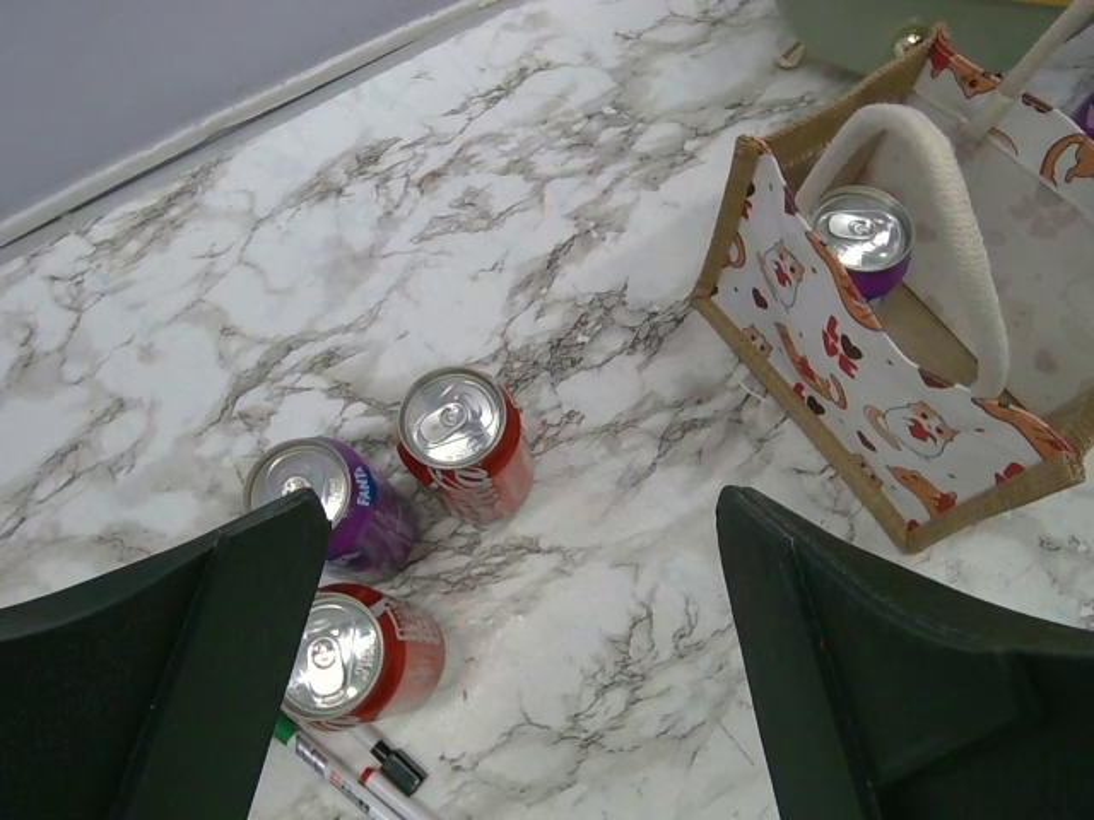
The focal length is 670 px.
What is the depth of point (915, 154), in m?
0.221
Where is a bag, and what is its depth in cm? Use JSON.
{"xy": [941, 453], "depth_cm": 32.5}
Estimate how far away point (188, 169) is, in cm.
53.9
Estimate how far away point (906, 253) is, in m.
0.348
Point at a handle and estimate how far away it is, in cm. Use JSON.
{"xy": [906, 123], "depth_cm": 22.2}
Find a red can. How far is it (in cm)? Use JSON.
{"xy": [370, 658], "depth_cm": 29.2}
